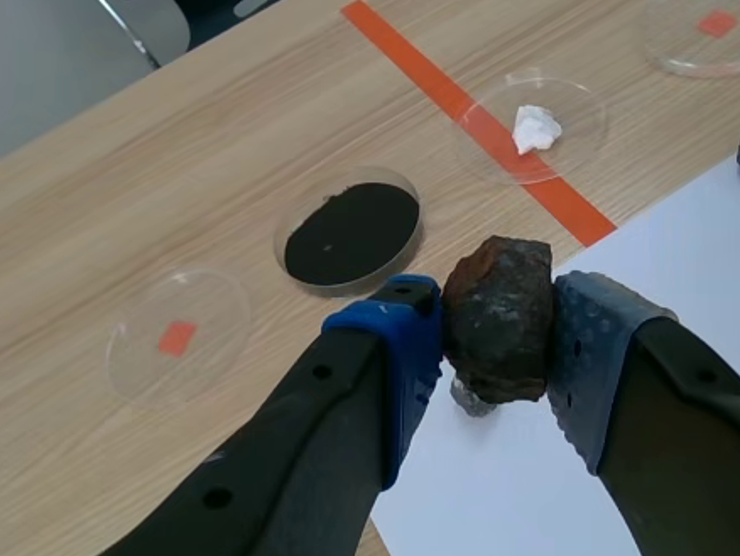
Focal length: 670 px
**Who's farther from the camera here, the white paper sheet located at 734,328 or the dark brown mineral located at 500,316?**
The white paper sheet

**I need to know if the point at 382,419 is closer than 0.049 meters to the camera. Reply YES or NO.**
NO

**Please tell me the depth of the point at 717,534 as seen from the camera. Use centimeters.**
8.4 centimeters

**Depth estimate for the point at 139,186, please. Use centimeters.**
48.1 centimeters

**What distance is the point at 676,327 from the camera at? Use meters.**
0.101 meters

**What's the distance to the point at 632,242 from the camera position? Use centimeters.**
32.0 centimeters

